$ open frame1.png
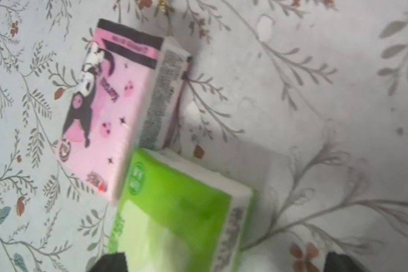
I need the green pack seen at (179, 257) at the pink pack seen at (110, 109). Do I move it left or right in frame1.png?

left

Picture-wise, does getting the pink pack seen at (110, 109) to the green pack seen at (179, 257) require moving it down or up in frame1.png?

down

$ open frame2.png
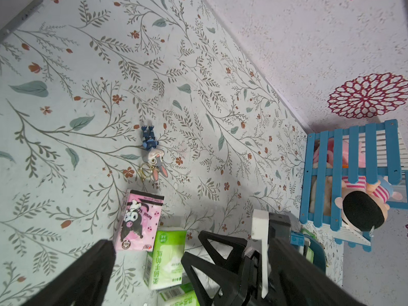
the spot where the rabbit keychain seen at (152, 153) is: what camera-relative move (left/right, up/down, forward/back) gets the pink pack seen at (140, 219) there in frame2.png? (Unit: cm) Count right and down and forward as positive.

[1.2, -8.6, 2.1]

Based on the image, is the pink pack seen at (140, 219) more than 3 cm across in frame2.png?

Yes.

